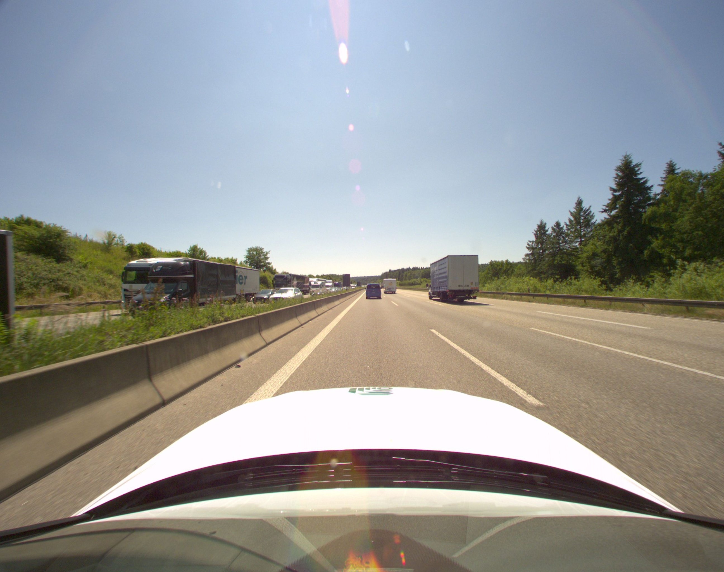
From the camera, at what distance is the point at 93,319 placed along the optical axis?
364 cm

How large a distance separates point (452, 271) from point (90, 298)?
2060 cm

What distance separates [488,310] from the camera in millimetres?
16393

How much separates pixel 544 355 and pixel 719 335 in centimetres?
667

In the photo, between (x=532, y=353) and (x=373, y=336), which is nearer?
(x=532, y=353)

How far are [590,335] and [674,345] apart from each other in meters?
1.66

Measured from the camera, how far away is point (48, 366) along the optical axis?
2.87m

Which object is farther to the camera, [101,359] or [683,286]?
[683,286]

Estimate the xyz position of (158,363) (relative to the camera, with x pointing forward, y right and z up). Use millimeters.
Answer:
(3716, -2866, -1073)

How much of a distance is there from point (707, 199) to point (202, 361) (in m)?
62.3

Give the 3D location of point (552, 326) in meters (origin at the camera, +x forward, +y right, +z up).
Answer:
(9.85, 6.73, -1.51)

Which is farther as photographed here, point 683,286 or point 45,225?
point 45,225

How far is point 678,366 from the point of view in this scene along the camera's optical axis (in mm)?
4964

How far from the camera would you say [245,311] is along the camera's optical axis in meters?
6.81

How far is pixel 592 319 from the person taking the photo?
11681 mm

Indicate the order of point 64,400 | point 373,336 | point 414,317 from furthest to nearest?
point 414,317
point 373,336
point 64,400

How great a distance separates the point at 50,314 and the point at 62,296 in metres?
0.26

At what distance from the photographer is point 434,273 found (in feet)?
88.5

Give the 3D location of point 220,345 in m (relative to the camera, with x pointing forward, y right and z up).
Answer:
(5.19, -2.80, -1.16)

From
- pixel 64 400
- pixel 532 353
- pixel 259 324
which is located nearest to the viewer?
pixel 64 400

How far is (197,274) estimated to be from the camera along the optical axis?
16.5 m

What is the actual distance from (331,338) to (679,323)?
43.2 feet

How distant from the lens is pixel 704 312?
38.8ft
